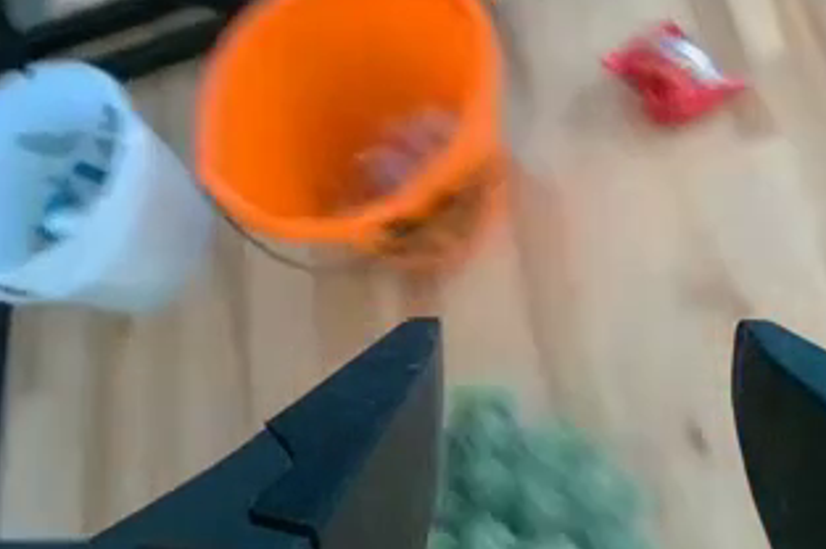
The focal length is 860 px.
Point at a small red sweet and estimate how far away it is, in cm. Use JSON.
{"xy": [676, 80], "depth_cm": 51.6}
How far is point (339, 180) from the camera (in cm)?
54.6
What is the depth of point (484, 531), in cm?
33.6
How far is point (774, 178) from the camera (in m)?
0.503
